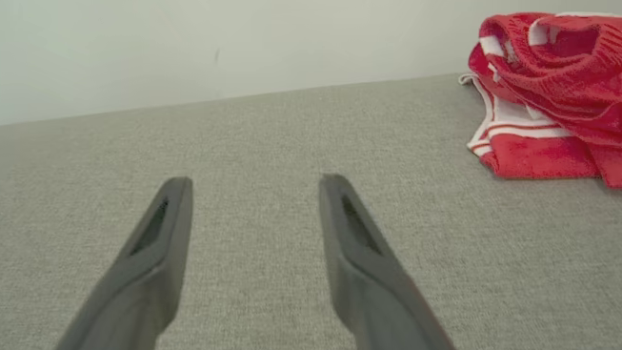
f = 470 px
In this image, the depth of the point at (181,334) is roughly 221 millimeters.
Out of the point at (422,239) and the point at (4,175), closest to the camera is the point at (422,239).
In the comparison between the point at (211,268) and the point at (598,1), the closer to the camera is the point at (211,268).
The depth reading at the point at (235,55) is 626 millimeters.
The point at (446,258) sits 250 millimeters from the camera.
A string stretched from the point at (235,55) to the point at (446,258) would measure 462 millimeters.
